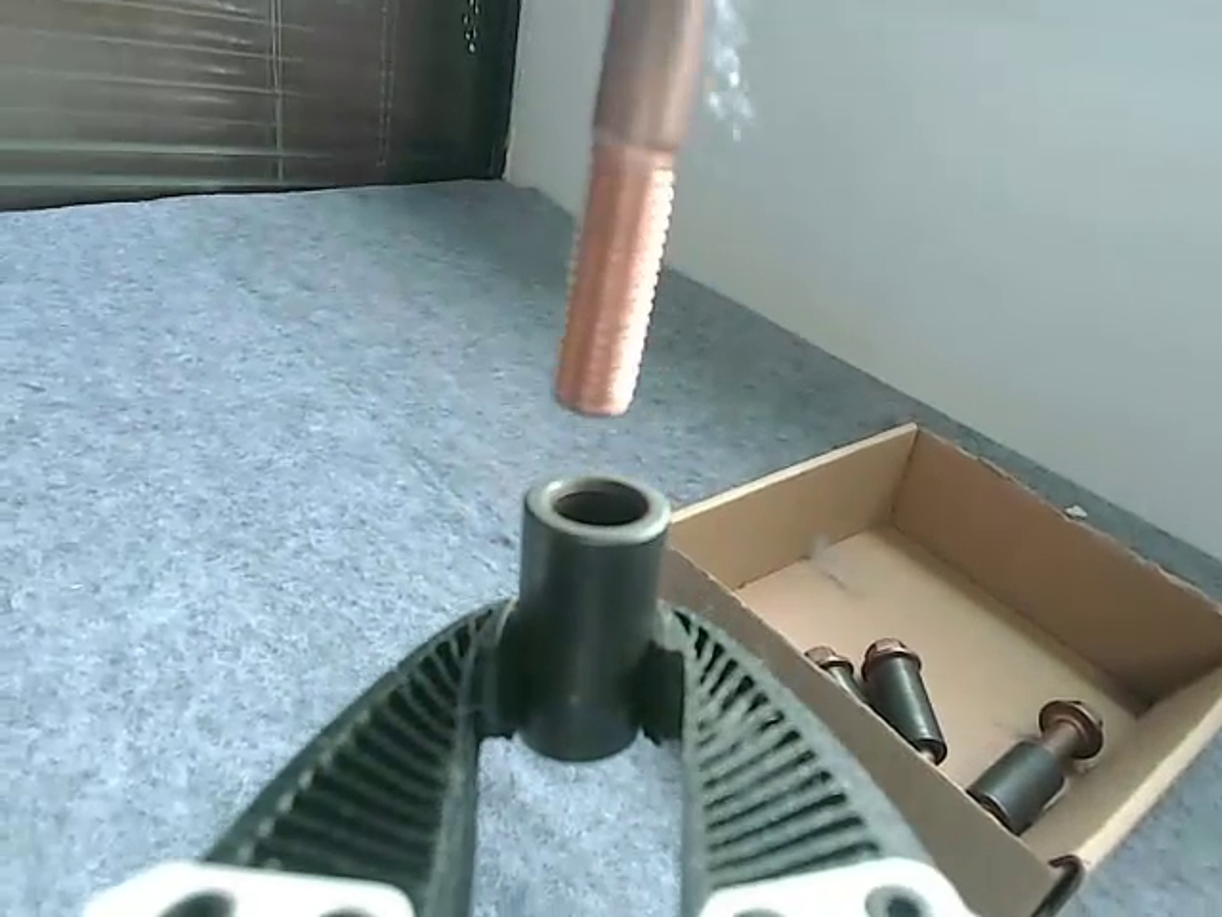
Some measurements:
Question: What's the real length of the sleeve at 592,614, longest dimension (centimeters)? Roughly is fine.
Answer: 4 cm

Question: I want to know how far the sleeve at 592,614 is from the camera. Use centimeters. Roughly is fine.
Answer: 10 cm

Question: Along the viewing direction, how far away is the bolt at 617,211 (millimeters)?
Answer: 81 mm

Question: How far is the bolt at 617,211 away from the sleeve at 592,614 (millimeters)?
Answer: 47 mm

